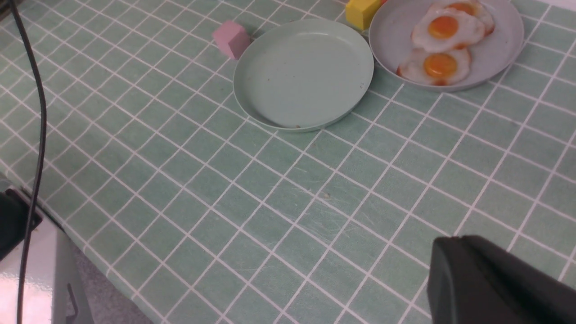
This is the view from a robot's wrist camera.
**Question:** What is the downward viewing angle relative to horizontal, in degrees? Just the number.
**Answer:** 57

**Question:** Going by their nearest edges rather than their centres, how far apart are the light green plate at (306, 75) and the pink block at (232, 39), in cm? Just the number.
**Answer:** 1.5

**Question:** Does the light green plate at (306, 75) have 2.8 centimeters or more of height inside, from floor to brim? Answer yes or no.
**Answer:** no

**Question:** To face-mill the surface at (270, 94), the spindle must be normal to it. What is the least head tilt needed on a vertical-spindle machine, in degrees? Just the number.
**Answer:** 2

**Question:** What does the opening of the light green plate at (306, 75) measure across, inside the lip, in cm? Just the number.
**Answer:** 17.8

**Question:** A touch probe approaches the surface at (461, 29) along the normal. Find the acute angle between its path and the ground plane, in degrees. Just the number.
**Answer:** 87

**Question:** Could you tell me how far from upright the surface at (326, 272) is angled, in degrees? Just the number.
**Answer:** 90

